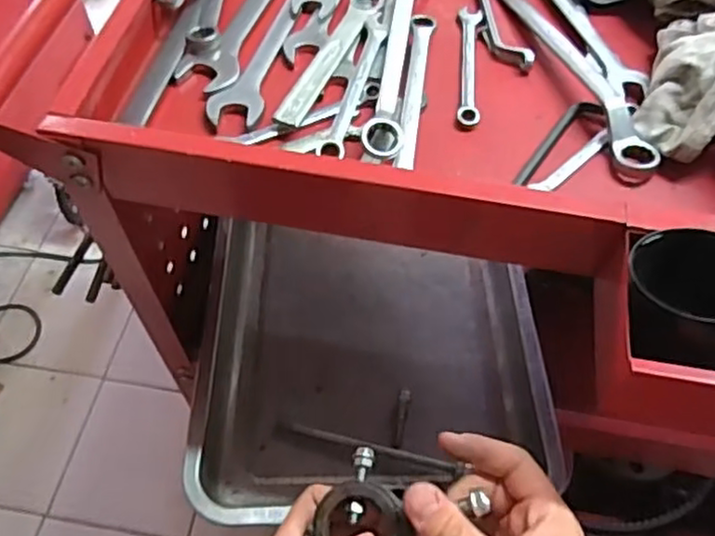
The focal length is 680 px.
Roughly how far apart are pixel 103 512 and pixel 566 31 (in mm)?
832

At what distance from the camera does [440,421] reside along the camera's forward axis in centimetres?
60.3

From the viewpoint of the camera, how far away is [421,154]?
0.442 m

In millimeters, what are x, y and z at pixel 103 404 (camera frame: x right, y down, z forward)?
(-368, 196, 1024)

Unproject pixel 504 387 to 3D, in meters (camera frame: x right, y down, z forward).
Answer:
(0.132, 0.105, 0.612)

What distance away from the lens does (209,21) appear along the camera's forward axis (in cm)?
49.6

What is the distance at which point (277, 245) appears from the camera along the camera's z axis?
0.702 meters

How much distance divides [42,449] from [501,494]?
80.5 centimetres

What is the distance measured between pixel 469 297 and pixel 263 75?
311 millimetres

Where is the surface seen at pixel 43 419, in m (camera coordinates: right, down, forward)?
(-0.449, 0.214, 1.013)

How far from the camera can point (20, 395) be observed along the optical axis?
103.1 centimetres

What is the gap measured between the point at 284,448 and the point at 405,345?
148 millimetres

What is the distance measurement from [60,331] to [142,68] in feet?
2.346

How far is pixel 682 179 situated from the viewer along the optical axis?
43.8 centimetres

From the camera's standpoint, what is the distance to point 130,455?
0.980 meters

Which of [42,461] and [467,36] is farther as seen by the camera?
[42,461]

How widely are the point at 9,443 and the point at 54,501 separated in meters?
0.113

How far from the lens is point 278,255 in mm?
695

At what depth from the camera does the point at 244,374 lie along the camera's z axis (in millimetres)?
610
